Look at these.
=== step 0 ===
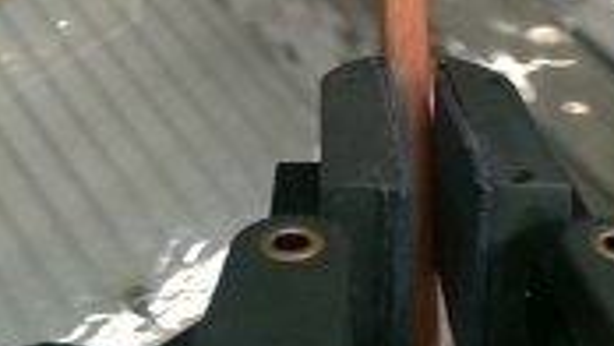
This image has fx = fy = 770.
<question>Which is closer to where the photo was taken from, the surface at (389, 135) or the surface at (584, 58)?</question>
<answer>Of the surface at (389, 135) and the surface at (584, 58), the one in front from the camera's view is the surface at (389, 135).</answer>
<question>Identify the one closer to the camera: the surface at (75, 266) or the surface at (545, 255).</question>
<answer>Of the surface at (75, 266) and the surface at (545, 255), the lower depth value goes to the surface at (545, 255).</answer>
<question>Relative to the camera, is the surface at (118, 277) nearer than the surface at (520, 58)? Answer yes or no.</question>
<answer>No.</answer>
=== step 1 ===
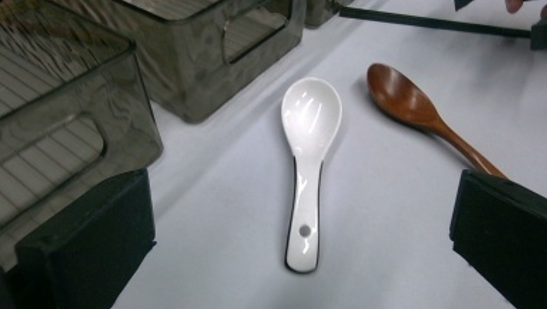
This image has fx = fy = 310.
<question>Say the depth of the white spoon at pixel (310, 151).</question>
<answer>The camera's distance to the white spoon at pixel (310, 151) comes out to 0.193 m.</answer>
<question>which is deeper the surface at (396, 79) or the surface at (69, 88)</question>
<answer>As for the surface at (396, 79) and the surface at (69, 88), the farther away is the surface at (396, 79).</answer>
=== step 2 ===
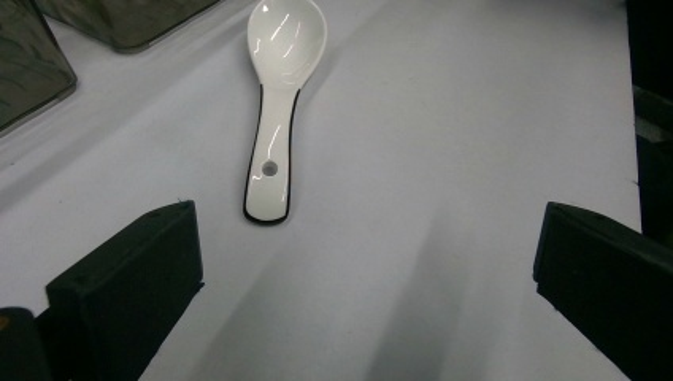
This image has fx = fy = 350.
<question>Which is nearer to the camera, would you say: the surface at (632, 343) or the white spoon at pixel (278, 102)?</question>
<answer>Between the surface at (632, 343) and the white spoon at pixel (278, 102), the one closer to the camera is the surface at (632, 343).</answer>
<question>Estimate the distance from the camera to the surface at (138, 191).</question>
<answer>The surface at (138, 191) appears at a camera distance of 0.134 m.</answer>
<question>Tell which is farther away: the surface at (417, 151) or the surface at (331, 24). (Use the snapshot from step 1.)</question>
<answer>For the surface at (417, 151) versus the surface at (331, 24), the deeper object is the surface at (331, 24).</answer>
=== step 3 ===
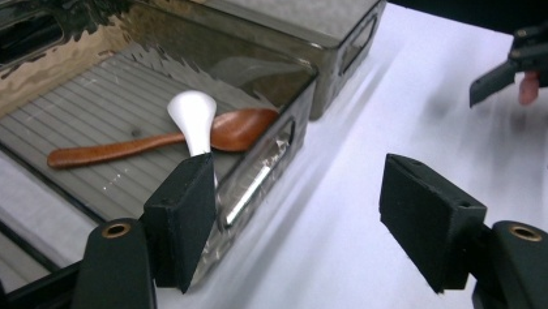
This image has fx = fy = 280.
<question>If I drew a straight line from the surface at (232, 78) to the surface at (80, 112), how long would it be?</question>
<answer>Taking depth into account, the surface at (232, 78) and the surface at (80, 112) are 0.146 m apart.</answer>
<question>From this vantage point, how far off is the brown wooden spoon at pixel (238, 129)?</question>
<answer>The estimated depth of the brown wooden spoon at pixel (238, 129) from the camera is 0.231 m.</answer>
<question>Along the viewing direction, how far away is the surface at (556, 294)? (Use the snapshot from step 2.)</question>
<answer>The estimated depth of the surface at (556, 294) from the camera is 0.074 m.</answer>
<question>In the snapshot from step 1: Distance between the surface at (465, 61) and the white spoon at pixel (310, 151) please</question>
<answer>A straight line from the surface at (465, 61) to the white spoon at pixel (310, 151) would be 0.213 m long.</answer>
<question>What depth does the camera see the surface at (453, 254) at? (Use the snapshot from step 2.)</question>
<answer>Relative to the camera, the surface at (453, 254) sits at a depth of 0.137 m.</answer>
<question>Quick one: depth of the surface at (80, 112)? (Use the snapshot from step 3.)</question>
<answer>Measured from the camera, the surface at (80, 112) is 0.260 m away.</answer>
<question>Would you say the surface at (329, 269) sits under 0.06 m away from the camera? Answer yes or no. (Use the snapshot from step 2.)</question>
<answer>No.</answer>
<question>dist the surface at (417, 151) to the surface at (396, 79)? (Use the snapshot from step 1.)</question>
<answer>The distance separating the surface at (417, 151) and the surface at (396, 79) is roughly 0.061 m.</answer>
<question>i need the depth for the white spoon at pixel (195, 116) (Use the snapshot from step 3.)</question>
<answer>The white spoon at pixel (195, 116) sits 0.234 m from the camera.</answer>
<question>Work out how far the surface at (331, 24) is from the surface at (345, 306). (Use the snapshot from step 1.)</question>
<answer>The surface at (345, 306) lies at a distance from the surface at (331, 24) of about 0.278 m.</answer>
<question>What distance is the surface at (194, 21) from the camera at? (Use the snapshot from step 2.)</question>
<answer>The distance between the lens and the surface at (194, 21) is 0.202 m.</answer>
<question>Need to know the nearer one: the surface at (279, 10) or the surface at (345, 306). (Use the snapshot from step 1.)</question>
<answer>Between the surface at (279, 10) and the surface at (345, 306), the lens is nearest to the surface at (345, 306).</answer>
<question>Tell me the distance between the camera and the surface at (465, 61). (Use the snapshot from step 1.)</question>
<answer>The z-distance from the camera to the surface at (465, 61) is 0.297 m.</answer>
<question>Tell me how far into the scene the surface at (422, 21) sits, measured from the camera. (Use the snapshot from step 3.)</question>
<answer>The distance from the camera to the surface at (422, 21) is 0.394 m.</answer>
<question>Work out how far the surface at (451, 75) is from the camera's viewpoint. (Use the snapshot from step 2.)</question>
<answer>The camera's distance to the surface at (451, 75) comes out to 0.208 m.</answer>
